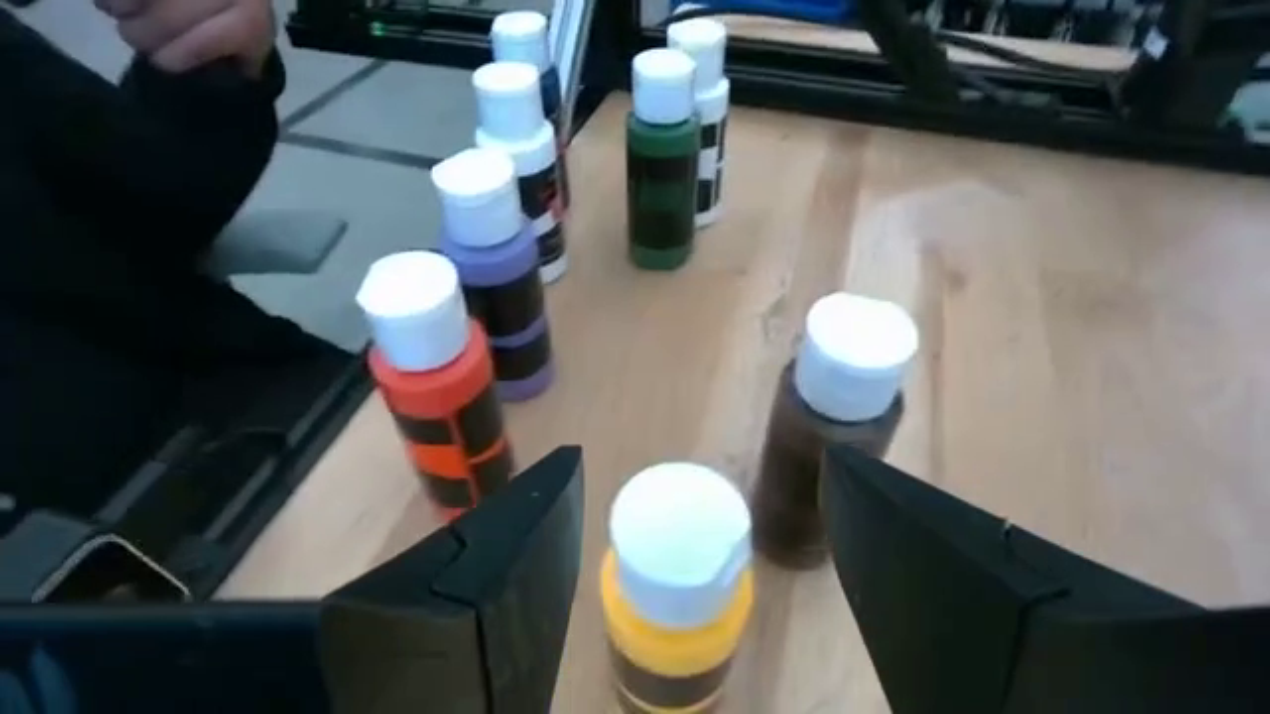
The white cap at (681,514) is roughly 1 in across.
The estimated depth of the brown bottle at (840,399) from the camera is 6 in.
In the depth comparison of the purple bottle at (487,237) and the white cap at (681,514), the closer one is the white cap.
